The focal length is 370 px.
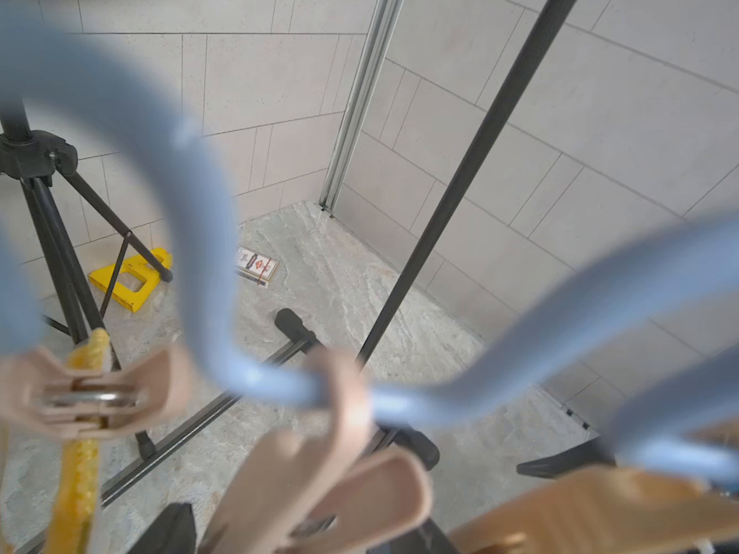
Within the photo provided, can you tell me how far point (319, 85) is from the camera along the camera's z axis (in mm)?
736

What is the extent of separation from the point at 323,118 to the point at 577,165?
0.466 meters

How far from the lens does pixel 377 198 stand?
0.905m

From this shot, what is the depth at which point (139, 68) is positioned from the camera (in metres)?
0.441

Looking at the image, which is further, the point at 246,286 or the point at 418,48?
the point at 418,48

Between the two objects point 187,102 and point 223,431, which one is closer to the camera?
point 223,431

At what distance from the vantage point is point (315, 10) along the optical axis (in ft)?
2.057

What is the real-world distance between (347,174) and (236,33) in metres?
0.432

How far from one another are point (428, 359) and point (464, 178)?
0.403 m

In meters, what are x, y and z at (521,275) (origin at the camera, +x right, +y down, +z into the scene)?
(0.276, 0.003, 0.778)

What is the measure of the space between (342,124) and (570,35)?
42.1 cm

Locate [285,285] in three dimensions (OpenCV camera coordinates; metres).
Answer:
(-0.164, 0.017, 0.682)

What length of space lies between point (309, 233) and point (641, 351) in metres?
0.623

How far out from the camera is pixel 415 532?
78mm

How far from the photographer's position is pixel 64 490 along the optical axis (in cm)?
8.1

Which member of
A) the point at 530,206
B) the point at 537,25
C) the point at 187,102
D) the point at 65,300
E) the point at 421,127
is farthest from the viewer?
the point at 421,127

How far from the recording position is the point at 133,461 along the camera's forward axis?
1.242 feet

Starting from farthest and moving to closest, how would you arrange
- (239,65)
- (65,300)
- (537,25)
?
(239,65) → (65,300) → (537,25)

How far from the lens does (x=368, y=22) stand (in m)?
0.747

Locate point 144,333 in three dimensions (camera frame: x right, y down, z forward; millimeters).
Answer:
(-343, 80, 502)

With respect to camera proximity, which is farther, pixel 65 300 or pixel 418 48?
pixel 418 48

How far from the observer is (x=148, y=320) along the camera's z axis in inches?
20.39

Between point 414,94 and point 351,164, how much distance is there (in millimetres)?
203
